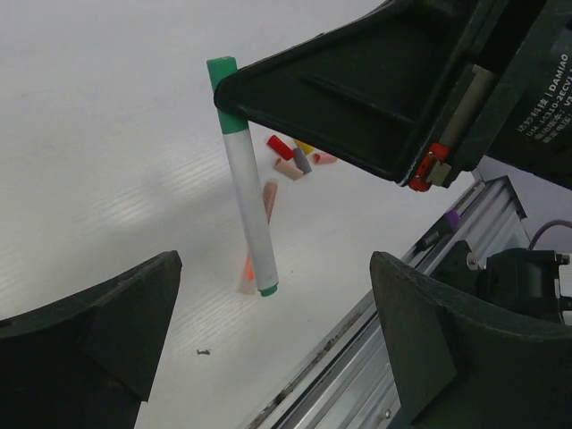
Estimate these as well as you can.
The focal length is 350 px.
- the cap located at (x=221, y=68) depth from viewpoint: 14 centimetres
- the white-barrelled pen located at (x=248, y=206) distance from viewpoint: 16 centimetres
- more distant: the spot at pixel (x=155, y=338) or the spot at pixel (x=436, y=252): the spot at pixel (x=436, y=252)
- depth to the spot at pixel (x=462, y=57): 12 centimetres
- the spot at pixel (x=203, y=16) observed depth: 36 centimetres
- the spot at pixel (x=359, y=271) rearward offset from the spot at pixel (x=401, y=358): 30 centimetres
